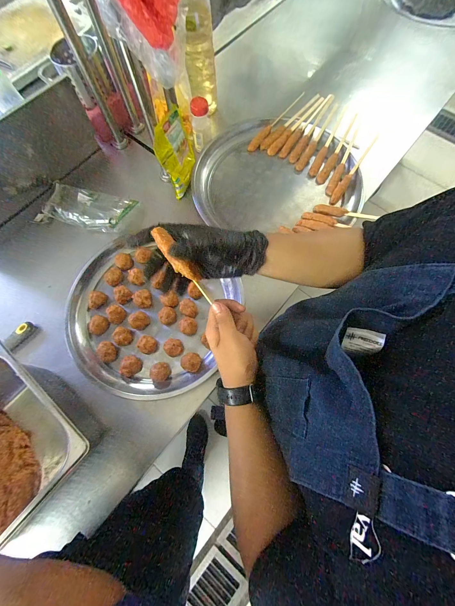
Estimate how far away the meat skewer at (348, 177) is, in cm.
66.5
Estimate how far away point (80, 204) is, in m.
0.644
